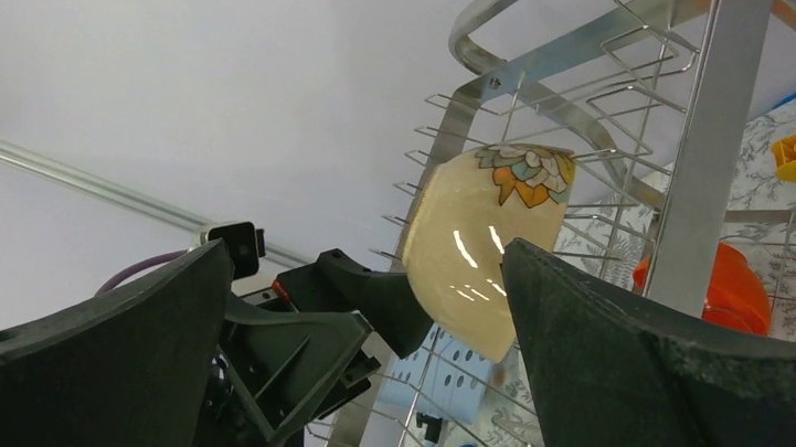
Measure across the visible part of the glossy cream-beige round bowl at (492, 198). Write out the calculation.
Actual span ≈ 8.7 cm
Edges: (441, 325), (518, 144)
Apparent span = √((518 - 441)² + (325 - 144)²) = 197 px
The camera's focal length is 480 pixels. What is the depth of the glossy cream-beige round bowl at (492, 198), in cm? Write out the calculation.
Distance from the camera = focal length · actual span / apparent span = 480 · 8.7 / 197 = 21.2 cm
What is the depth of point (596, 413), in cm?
8.8
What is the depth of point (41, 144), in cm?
88.3
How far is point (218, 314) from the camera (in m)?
0.134
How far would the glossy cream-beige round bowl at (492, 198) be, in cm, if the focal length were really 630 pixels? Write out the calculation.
Distance from the camera = focal length · actual span / apparent span = 630 · 8.7 / 197 = 27.8 cm
